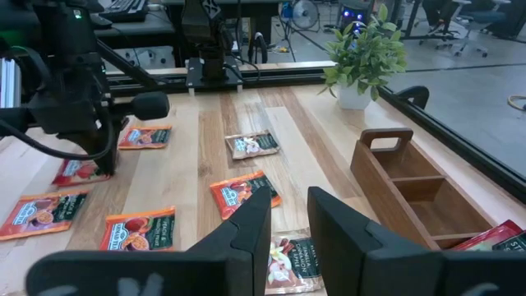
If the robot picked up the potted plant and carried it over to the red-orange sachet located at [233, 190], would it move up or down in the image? Down
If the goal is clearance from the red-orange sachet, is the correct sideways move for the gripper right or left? Right
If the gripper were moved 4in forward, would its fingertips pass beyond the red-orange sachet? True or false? False
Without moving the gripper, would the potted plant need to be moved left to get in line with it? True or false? True
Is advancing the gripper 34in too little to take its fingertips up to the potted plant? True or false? False
